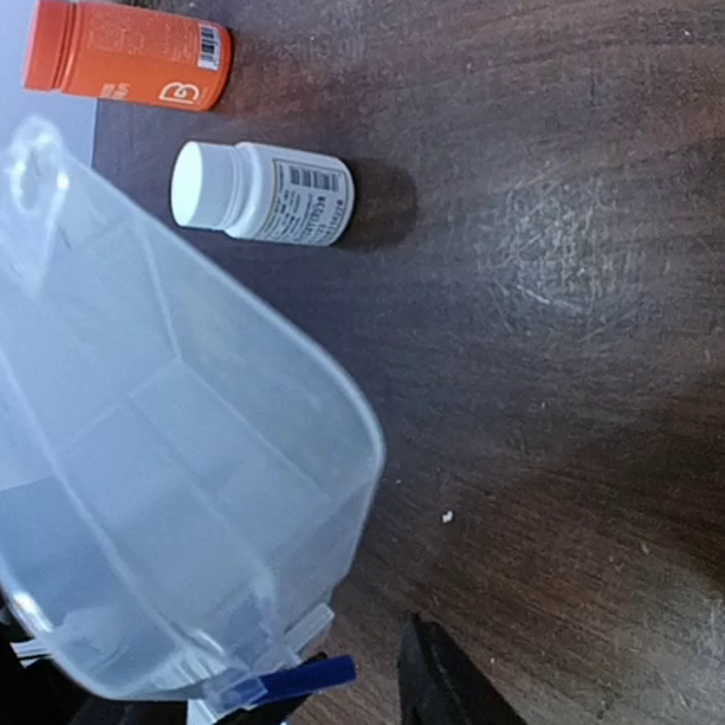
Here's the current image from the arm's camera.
Input: With the camera turned upside down around its lens axis, which side of the orange bottle near (98, 49) would the small white bottle near (262, 192) be on, left or right?
Output: left
Input: To back off from the orange bottle near (98, 49), should the gripper head left or right in the camera's view?
Output: right
Input: Rejecting the object shown lower in the frame, which of the small white bottle near (262, 192) or the orange bottle near (98, 49) would be chosen?
Output: the orange bottle
